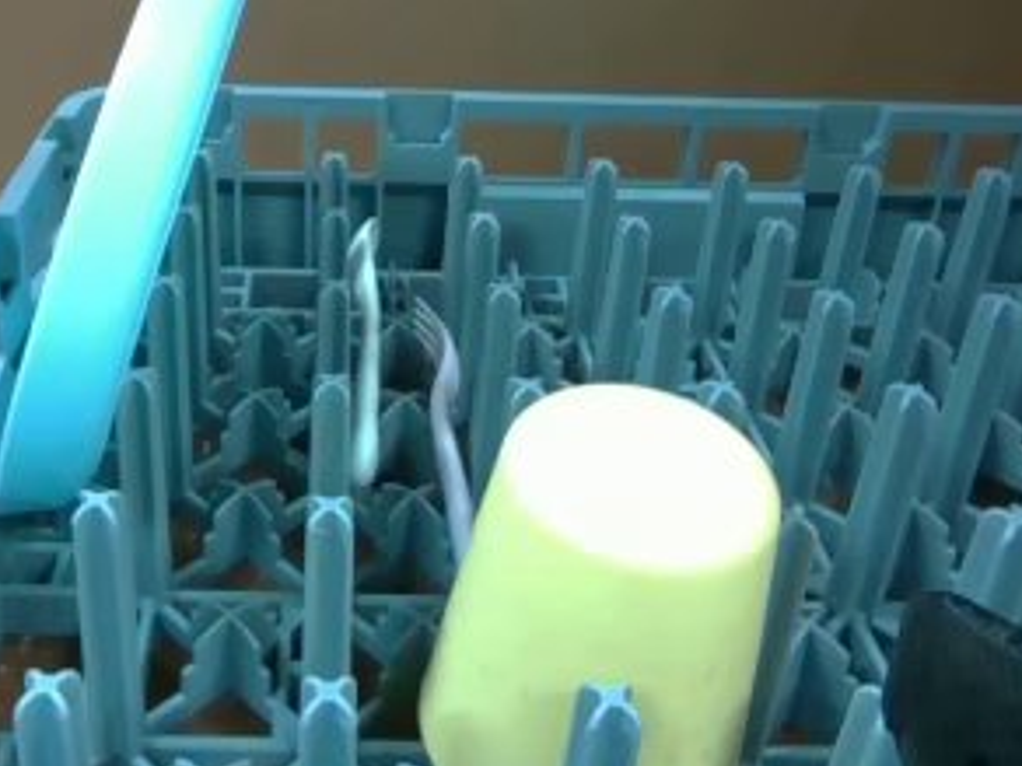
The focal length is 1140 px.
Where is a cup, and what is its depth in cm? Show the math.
Location: (607, 599)
Edges: (451, 591), (756, 656)
Size in pixels = √((756 − 451)² + (656 − 591)²) = 312 px
Real size ≈ 6.4 cm
Depth = focal length × real size / size in pixels = 1140 × 6.4 / 312 = 23.4 cm
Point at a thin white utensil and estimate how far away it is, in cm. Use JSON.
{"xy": [369, 306], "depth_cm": 43.9}
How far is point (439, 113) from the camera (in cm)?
49.6
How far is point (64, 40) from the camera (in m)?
0.602
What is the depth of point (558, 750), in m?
0.231
